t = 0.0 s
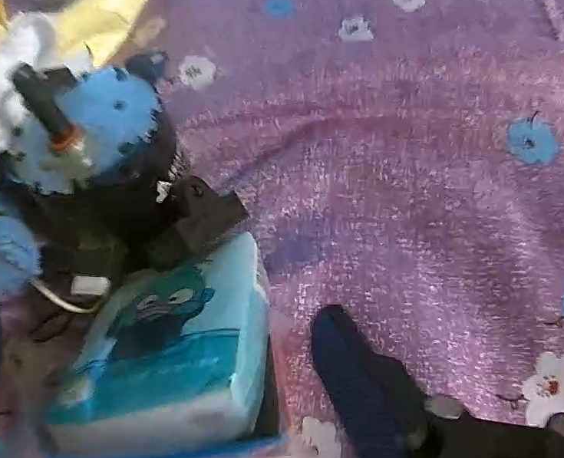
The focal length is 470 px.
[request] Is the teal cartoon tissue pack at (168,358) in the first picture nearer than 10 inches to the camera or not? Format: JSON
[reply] {"estimate": true}
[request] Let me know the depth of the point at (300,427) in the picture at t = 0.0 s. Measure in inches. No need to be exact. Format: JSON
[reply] {"estimate_in": 6}
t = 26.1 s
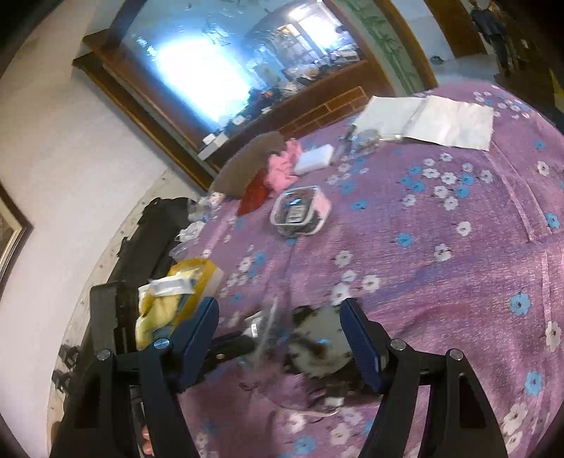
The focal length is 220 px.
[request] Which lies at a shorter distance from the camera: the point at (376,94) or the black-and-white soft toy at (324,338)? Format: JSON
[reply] {"estimate": "black-and-white soft toy at (324,338)"}
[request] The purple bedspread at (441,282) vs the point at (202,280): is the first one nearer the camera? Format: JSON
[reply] {"estimate": true}
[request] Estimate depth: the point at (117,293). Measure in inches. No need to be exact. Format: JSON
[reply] {"estimate_in": 6}
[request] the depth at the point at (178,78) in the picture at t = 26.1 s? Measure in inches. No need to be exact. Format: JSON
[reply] {"estimate_in": 45}
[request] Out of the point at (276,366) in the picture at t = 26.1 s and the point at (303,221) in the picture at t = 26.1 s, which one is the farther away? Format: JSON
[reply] {"estimate": "point at (303,221) in the picture at t = 26.1 s"}
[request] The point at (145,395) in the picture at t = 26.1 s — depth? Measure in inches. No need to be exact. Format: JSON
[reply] {"estimate_in": 2}
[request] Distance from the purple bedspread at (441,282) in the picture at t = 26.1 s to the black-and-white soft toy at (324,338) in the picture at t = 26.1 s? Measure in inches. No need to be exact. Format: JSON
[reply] {"estimate_in": 5}
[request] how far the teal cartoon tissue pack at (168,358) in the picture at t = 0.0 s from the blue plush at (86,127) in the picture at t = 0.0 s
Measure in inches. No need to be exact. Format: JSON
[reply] {"estimate_in": 3}
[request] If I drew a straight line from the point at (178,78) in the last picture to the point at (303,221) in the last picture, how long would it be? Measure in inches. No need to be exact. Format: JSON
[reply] {"estimate_in": 65}
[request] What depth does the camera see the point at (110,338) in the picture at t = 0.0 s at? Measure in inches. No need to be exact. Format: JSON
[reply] {"estimate_in": 5}
